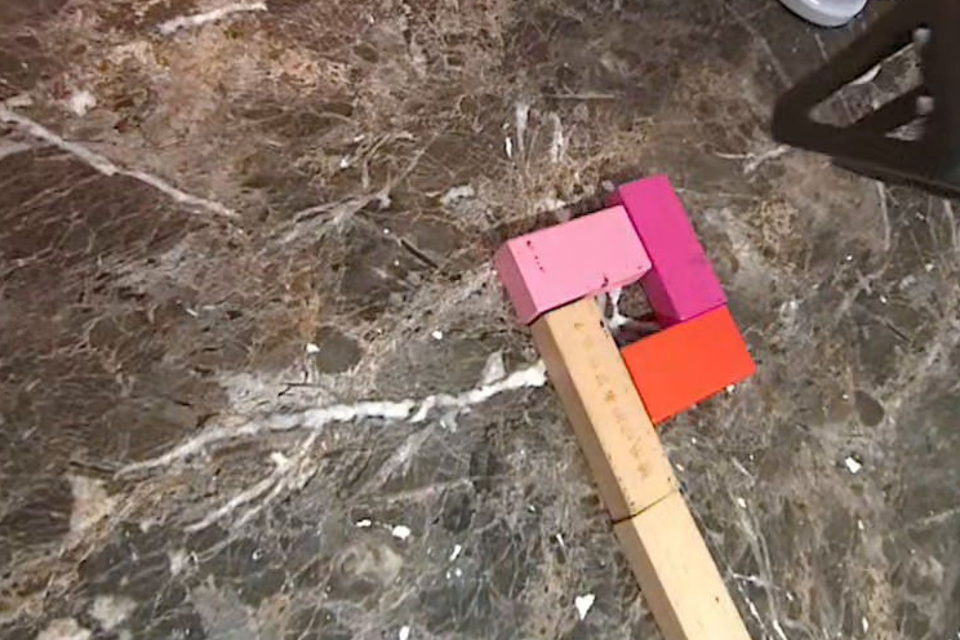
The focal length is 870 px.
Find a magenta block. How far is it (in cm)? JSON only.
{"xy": [671, 247], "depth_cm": 37.0}
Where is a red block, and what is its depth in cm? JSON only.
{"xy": [685, 364], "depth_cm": 34.7}
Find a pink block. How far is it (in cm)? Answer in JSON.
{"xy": [573, 271], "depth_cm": 34.2}
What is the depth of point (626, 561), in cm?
31.8
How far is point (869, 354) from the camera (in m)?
0.420
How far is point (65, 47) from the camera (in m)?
0.303
